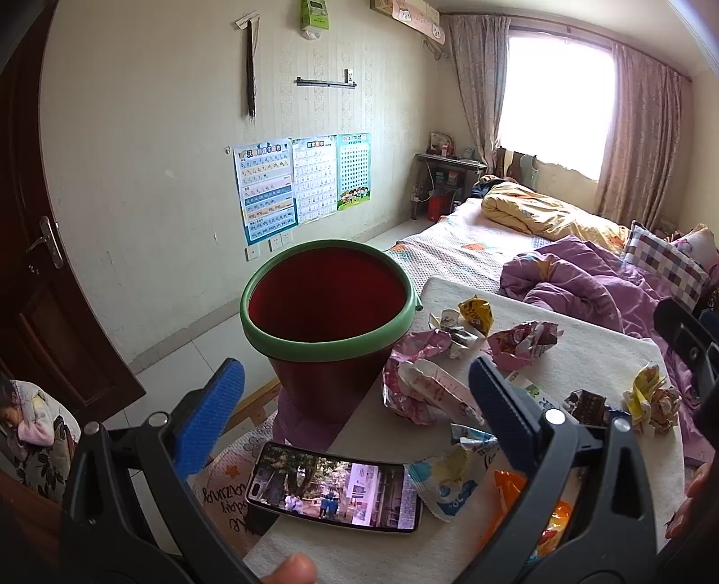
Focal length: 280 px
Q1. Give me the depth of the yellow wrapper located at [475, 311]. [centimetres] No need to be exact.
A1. 37

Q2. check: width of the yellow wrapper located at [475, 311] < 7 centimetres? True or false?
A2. true

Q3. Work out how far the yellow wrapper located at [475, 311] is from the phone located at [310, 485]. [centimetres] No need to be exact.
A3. 31

